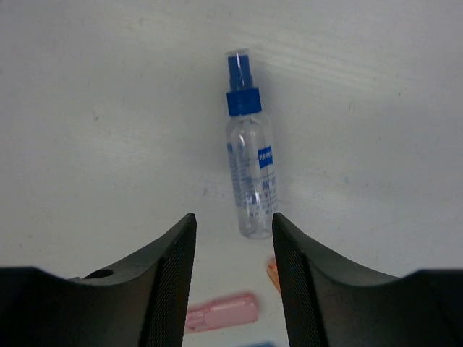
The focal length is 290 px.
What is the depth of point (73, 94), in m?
0.21
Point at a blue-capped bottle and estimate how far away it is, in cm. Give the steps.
Location: (249, 135)
Edges: (227, 146), (271, 142)
Span in the image = √((271 − 227)² + (146 − 142)²) = 44 px
Real span ≈ 3.1 cm
Depth = focal length × real span ÷ span in the image = 290 × 3.1 ÷ 44 = 20.4 cm
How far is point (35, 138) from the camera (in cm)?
22.7
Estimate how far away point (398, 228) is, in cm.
23.3
